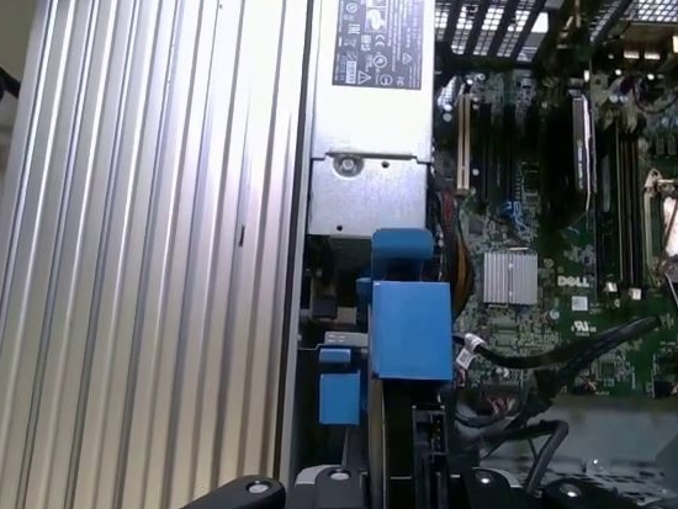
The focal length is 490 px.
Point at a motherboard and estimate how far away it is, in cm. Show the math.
Pixel: (652, 247)
Endpoints: (604, 393), (613, 74)
Size in the image = √((613 − 604)² + (393 − 74)²) = 319 px
Real size ≈ 27.3 cm
Distance from the camera = focal length × real size / size in the image = 490 × 27.3 / 319 = 41.9 cm
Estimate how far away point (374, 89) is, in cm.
26.8
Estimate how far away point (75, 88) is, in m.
0.445
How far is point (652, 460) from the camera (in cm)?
39.5
